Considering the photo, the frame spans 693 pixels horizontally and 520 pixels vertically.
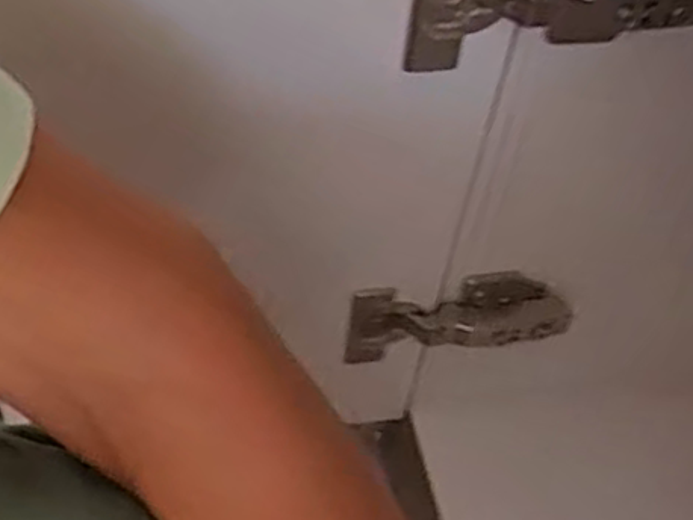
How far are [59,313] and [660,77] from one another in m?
0.334

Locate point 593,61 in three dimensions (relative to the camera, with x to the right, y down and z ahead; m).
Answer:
(0.109, -0.088, 0.429)

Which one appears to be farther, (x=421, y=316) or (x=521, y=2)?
(x=421, y=316)

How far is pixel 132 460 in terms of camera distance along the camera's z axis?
0.238 m

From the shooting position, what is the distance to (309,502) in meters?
0.246

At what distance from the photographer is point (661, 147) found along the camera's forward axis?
1.718ft

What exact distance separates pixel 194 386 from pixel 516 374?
425mm

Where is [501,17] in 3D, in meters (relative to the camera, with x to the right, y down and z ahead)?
(0.061, -0.095, 0.379)

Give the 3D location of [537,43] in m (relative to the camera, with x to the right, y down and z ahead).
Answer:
(0.080, -0.090, 0.403)

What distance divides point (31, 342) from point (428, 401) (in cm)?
39.9

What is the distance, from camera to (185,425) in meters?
0.228

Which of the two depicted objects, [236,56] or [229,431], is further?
[236,56]

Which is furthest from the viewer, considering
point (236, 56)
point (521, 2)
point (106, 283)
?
point (236, 56)

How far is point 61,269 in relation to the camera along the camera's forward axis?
0.722ft

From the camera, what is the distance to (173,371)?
0.227 metres

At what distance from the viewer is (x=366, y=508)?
26.0 cm

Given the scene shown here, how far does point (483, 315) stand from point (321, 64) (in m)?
0.178

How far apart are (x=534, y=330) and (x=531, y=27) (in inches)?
8.10

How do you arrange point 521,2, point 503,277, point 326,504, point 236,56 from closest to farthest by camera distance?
point 326,504 → point 521,2 → point 236,56 → point 503,277

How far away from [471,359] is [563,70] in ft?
0.705

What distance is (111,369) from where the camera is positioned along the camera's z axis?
22.3cm

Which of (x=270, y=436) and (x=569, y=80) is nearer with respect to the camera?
(x=270, y=436)

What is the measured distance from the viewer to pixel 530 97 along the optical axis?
464mm
